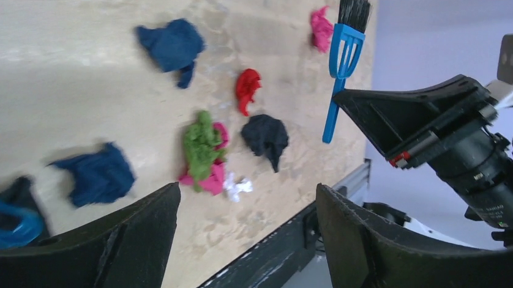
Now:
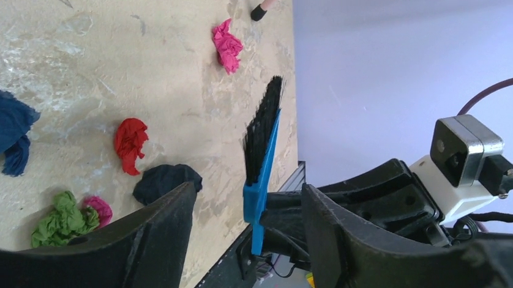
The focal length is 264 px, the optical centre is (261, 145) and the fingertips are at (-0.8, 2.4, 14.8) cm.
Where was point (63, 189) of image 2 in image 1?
[203, 110]
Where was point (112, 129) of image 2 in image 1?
[235, 75]
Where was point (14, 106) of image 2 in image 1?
[196, 36]
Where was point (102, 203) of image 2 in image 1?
[224, 129]
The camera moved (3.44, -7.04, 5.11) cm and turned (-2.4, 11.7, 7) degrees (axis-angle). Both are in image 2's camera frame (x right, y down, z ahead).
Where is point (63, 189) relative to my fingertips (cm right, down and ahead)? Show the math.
Match in image 1: (203, 110)
Lens distortion: small
Without the rotation = (203, 110) rotated by (2.4, -11.7, -7) degrees = (138, 107)
Shift in y = 107 - 189 = -82 px
Pixels from centre = 107 - 145 = -38 px
Depth = (focal length × move down - pixels from centre × move ahead) / shift = (264 × (-7.04) - (-38) × 5.11) / (-82) = (-1858.56 - (-194.18)) / (-82) = -1664.38 / (-82) = 20.3 cm
Right of the camera ≈ -15.5 cm
Down from the camera ≈ 3.4 cm
Offset = (right, down, depth) - fingertips = (-15.5, 3.4, 20.3) - (-0.8, 2.4, 14.8) = (-14.7, 1.0, 5.5) cm
Would the fingertips close on that exact spot? no
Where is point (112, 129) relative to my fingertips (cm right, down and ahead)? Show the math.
Match in image 1: (235, 75)
Lens distortion: small
Without the rotation = (235, 75) rotated by (2.4, -11.7, -7) degrees = (168, 67)
Shift in y = 67 - 129 = -62 px
Pixels from centre = 67 - 145 = -78 px
Depth = (focal length × move down - pixels from centre × move ahead) / shift = (264 × (-7.04) - (-78) × 5.11) / (-62) = (-1858.56 - (-398.58)) / (-62) = -1459.98 / (-62) = 23.5 cm
Right of the camera = (x - centre x) × depth / focal length = (112 - 261) × 23.5 / 264 = -13.3 cm
Down from the camera = (y - centre y) × depth / focal length = (129 - 145) × 23.5 / 264 = -1.4 cm
Offset = (right, down, depth) - fingertips = (-13.3, -1.4, 23.5) - (-0.8, 2.4, 14.8) = (-12.5, -3.8, 8.7) cm
Would the fingertips close on that exact spot? no
